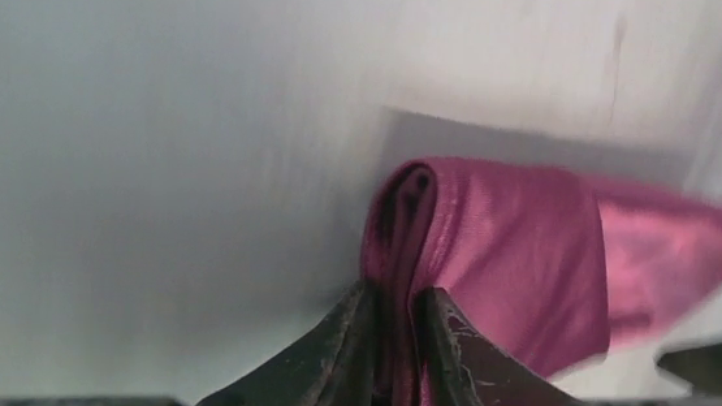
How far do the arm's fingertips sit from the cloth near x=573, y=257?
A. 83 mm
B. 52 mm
A
